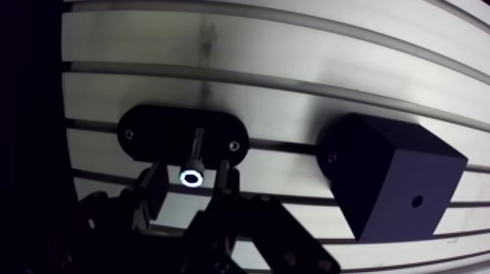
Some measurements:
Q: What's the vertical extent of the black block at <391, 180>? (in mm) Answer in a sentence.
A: I'd say 71 millimetres.
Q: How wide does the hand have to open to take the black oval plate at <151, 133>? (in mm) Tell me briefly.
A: The black oval plate at <151, 133>: about 44 millimetres.
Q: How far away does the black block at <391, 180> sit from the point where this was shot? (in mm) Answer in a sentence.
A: I'd say 157 millimetres.
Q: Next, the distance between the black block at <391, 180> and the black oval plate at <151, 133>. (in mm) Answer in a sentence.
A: They're about 173 millimetres apart.
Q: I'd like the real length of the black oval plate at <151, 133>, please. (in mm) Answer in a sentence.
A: I'd put the black oval plate at <151, 133> at 102 millimetres.
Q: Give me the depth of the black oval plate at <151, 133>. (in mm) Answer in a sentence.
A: It's roughly 205 millimetres from the lens.
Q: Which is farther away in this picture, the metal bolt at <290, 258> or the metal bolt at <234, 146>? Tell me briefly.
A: The metal bolt at <234, 146>, by depth.
